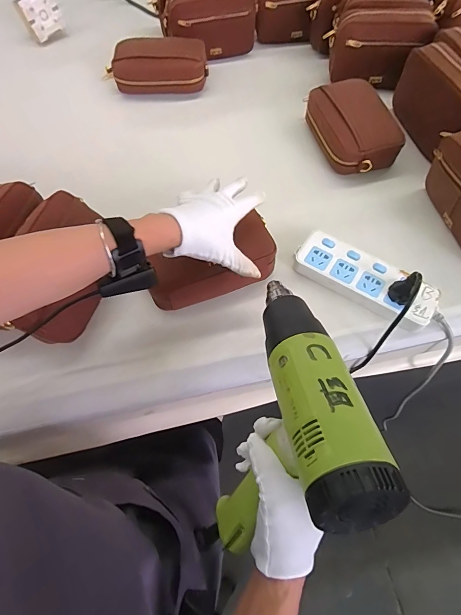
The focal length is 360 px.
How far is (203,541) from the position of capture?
37.2cm

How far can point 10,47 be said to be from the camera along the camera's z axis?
86.2cm

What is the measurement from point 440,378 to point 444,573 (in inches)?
22.95

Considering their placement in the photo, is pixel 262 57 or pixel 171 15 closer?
pixel 171 15

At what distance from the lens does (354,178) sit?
2.120ft

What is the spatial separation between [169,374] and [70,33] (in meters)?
0.93

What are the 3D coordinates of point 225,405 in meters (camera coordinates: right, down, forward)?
(-0.008, 0.156, 0.572)

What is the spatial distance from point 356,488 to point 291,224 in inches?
17.84

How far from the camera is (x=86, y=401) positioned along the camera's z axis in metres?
0.47

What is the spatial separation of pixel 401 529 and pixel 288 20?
4.430 ft

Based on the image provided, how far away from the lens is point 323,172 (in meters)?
0.66

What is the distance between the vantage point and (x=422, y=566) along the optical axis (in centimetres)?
92.9

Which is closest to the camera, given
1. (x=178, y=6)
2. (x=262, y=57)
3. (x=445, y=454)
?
(x=178, y=6)

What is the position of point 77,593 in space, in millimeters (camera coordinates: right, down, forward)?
(-93, 173, 218)

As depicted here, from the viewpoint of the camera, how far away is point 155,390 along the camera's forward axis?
0.48 metres

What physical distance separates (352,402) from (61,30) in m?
1.09

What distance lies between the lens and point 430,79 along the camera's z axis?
2.037 feet

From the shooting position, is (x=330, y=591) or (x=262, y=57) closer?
(x=262, y=57)

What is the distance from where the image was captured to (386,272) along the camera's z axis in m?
0.52

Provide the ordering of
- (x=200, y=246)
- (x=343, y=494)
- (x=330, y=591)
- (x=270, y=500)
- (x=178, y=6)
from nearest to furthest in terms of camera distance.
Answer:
(x=343, y=494) → (x=270, y=500) → (x=200, y=246) → (x=178, y=6) → (x=330, y=591)

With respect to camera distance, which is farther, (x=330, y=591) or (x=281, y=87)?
(x=330, y=591)

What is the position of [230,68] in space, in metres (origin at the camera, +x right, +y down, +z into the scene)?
(-0.001, -0.544, 0.815)

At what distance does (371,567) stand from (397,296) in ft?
2.91
